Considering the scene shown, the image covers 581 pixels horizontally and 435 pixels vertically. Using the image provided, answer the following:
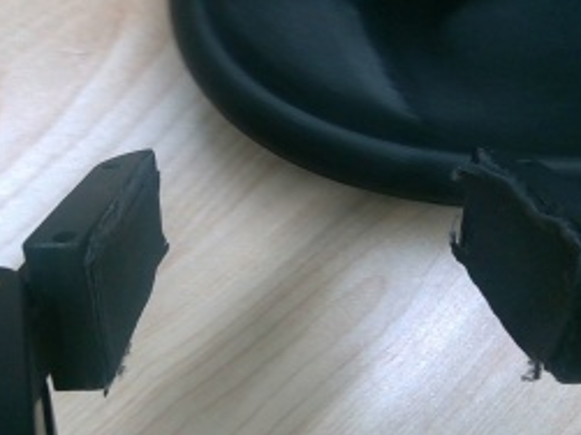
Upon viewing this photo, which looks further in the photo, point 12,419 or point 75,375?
point 75,375

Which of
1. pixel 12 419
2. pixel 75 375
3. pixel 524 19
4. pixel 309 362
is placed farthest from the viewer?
pixel 524 19

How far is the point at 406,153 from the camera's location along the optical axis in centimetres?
13.3

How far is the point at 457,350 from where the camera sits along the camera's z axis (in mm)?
155

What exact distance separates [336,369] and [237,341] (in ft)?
0.100

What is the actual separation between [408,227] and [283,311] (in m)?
0.048

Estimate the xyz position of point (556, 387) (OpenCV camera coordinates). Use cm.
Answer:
(8.1, 5.2, 15.6)

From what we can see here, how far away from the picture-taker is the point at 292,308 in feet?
0.501

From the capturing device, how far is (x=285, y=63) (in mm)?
159

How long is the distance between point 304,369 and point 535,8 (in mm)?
148

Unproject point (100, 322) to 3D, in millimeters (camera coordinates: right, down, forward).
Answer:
(-29, 16, 75)

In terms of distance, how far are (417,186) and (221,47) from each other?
72mm

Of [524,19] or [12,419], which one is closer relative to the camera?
[12,419]

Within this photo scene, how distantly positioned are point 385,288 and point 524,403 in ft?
0.174

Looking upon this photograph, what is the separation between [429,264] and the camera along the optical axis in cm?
16.0

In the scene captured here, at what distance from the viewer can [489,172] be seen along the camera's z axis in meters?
0.095

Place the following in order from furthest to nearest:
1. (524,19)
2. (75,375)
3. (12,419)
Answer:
(524,19), (75,375), (12,419)

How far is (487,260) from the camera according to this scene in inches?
3.87

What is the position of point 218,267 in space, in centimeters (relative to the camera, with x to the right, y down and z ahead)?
(-2.2, 1.5, 15.3)

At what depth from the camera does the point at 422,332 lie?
15.5cm

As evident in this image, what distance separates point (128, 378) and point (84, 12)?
122 mm

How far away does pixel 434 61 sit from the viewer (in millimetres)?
168

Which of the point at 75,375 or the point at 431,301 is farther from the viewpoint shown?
the point at 431,301
